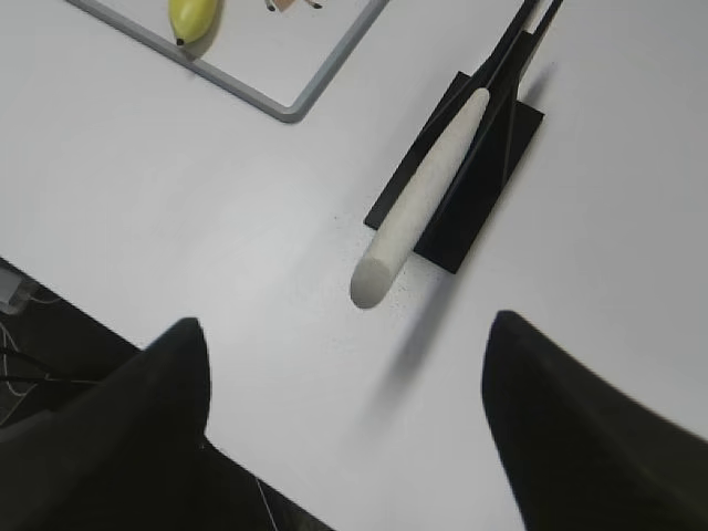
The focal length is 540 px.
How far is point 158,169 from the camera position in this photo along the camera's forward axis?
41.4 cm

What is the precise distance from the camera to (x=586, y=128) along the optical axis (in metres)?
0.439

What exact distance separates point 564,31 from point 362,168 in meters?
0.219

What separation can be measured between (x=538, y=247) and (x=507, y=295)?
0.046 metres

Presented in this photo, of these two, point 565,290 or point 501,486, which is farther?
point 565,290

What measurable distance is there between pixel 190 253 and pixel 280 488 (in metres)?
0.171

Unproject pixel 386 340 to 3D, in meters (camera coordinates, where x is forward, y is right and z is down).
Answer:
(0.379, 0.021, 0.067)

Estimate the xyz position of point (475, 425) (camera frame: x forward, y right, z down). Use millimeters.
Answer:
(363, 79, 120)

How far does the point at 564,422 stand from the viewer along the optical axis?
0.082 m

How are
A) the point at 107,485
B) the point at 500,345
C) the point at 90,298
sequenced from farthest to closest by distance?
the point at 90,298 → the point at 500,345 → the point at 107,485

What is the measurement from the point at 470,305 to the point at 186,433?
1.020 feet

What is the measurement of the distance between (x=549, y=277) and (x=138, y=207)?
0.306m

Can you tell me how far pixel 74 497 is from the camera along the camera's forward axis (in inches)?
2.52

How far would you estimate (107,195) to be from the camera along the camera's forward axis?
40.6cm

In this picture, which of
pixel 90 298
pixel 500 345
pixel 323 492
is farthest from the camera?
pixel 90 298

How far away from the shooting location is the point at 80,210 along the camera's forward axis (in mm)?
401

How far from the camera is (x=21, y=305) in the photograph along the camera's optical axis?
3.084 feet

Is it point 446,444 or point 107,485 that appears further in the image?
point 446,444

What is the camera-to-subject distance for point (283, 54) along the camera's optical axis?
1.454 feet

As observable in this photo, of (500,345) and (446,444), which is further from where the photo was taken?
(446,444)

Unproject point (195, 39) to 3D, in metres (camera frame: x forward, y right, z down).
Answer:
(0.429, -0.126, -0.162)

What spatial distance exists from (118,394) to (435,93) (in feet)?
1.318

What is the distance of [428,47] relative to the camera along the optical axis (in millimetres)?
459
